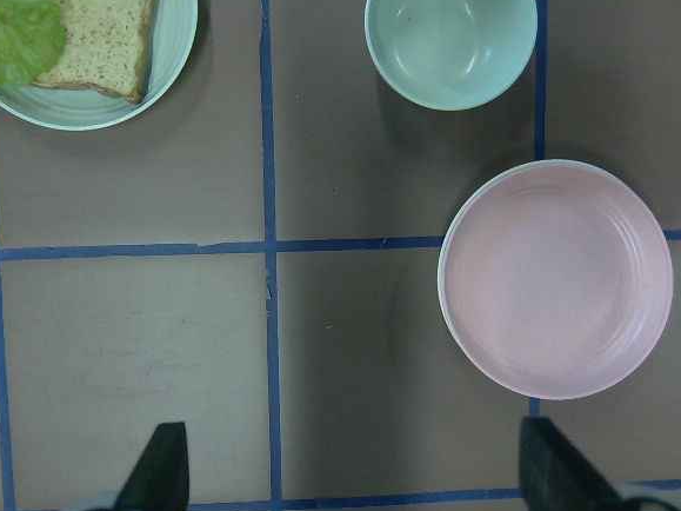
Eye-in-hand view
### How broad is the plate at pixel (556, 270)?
210 mm

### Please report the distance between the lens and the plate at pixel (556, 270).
493 mm

